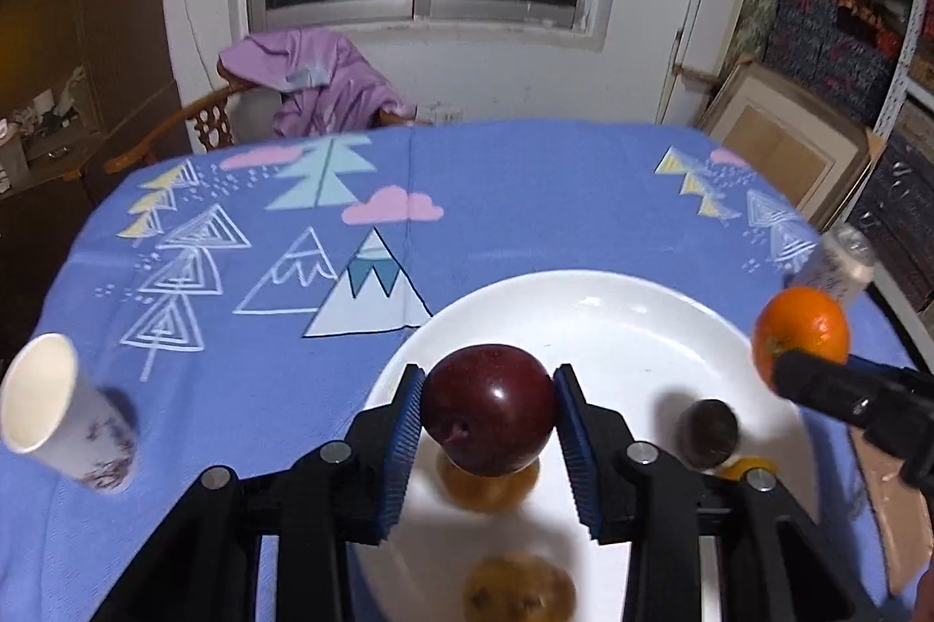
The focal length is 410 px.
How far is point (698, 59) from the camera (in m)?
1.184
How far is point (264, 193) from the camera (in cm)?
34.7
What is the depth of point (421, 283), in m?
0.290
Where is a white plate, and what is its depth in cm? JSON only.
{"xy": [645, 349], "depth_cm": 24.9}
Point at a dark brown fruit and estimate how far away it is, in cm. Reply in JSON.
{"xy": [487, 400], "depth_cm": 10.3}
